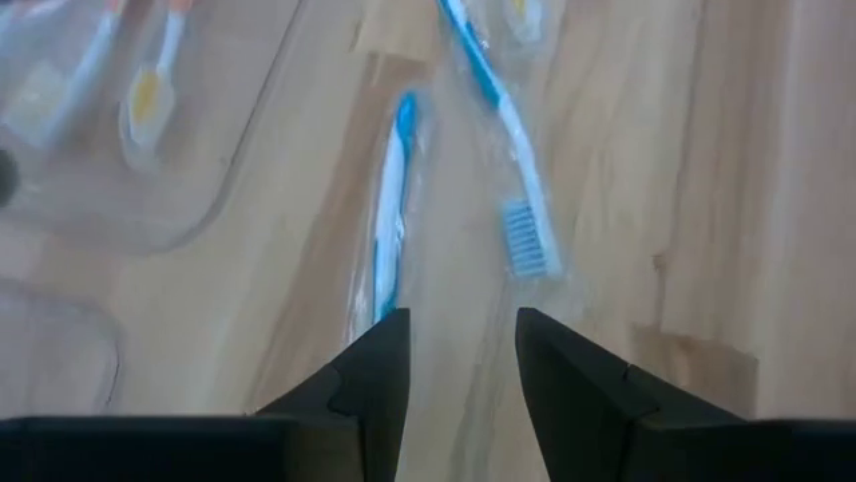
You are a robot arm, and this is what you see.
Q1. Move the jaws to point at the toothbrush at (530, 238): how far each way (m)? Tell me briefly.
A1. Just 0.025 m to the right and 0.005 m up.

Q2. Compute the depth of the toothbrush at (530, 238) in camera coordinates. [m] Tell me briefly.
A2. Roughly 0.155 m.

